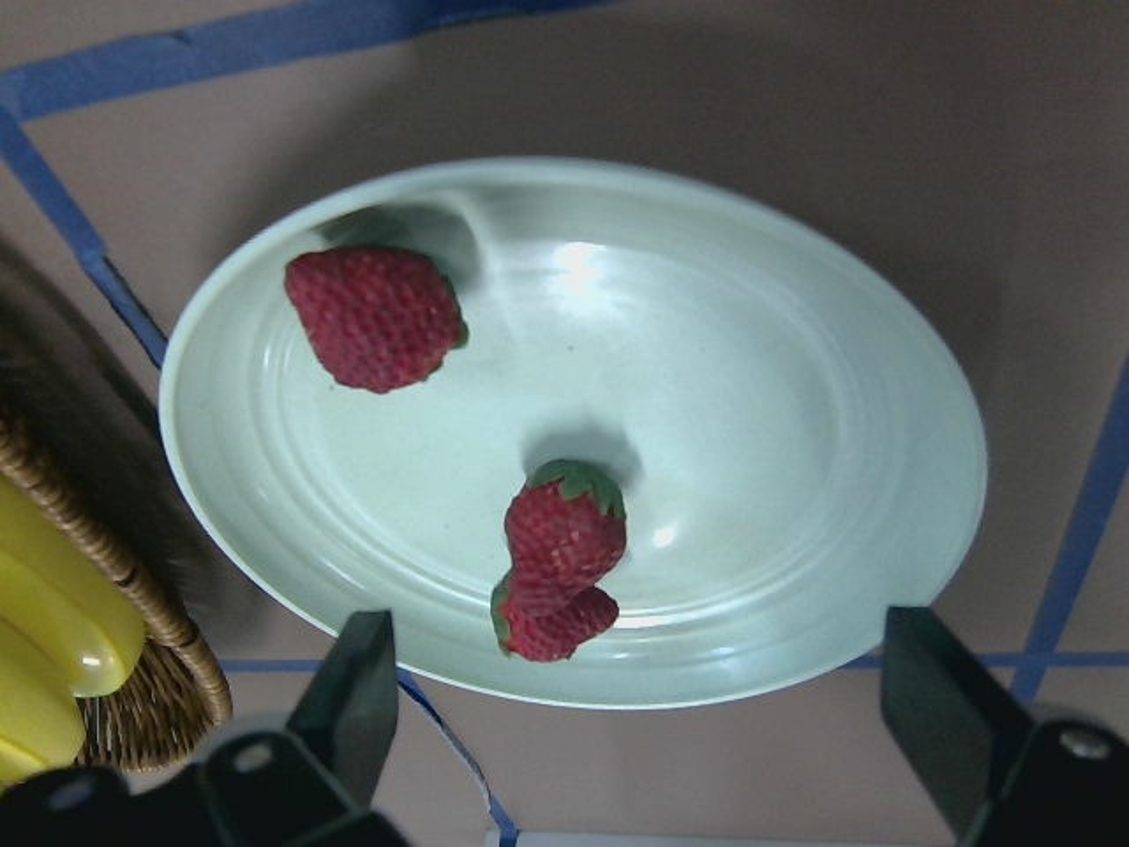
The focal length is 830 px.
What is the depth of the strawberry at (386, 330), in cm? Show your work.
True span ≈ 3.0 cm
Edge pixels: (347, 246), (411, 382)
Span in pixels = √((411 − 347)² + (382 − 246)²) = 150 px
Distance from the camera = focal length × true span ÷ span in pixels = 830 × 3.0 ÷ 150 = 16.6 cm
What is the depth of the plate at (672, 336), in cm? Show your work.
True span ≈ 18.4 cm
Edge pixels: (161, 398), (985, 467)
Span in pixels = √((985 − 161)² + (467 − 398)²) = 827 px
Distance from the camera = focal length × true span ÷ span in pixels = 830 × 18.4 ÷ 827 = 18.5 cm
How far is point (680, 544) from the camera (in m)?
0.24
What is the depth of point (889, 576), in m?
0.22
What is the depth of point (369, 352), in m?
0.16
